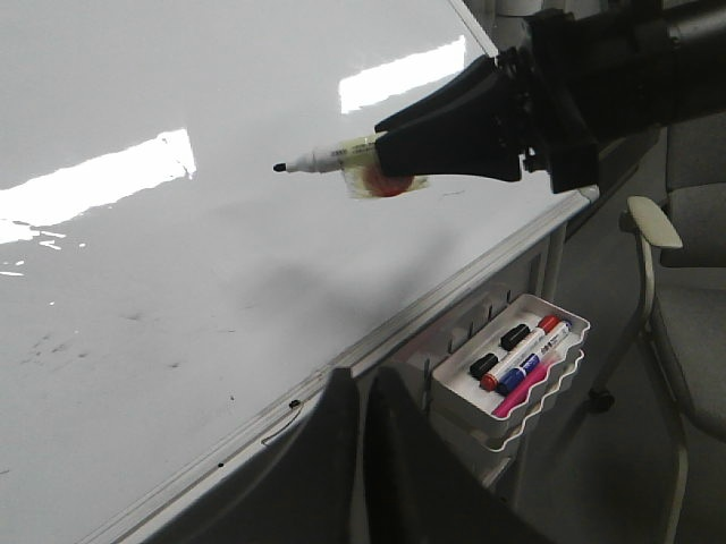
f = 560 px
Q: Quick one: how much further out is pixel (413, 194) than pixel (494, 76)?
(A) 0.08 meters (B) 0.18 meters (C) 0.12 meters
A: (B) 0.18 meters
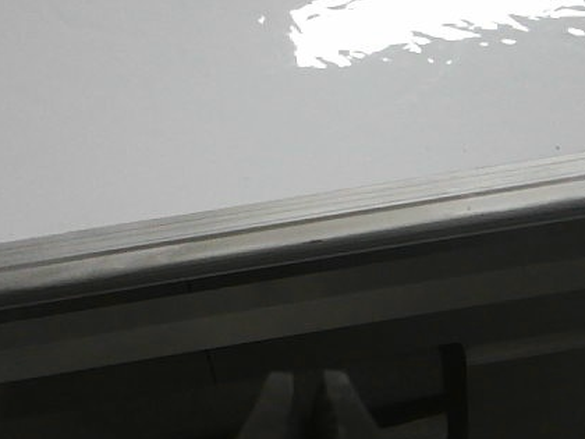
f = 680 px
Q: Quick one: how much further out is pixel (114, 177) than pixel (289, 429)?
(A) 0.08 meters (B) 0.16 meters
A: (B) 0.16 meters
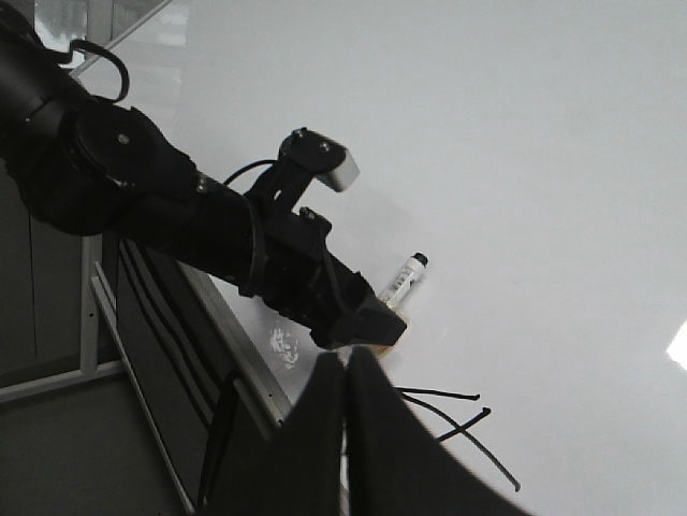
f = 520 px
Q: Quick one: how much further out is pixel (107, 490) than pixel (288, 230)?
(A) 1.30 meters (B) 0.54 meters (C) 2.03 meters (D) 0.84 meters
A: (D) 0.84 meters
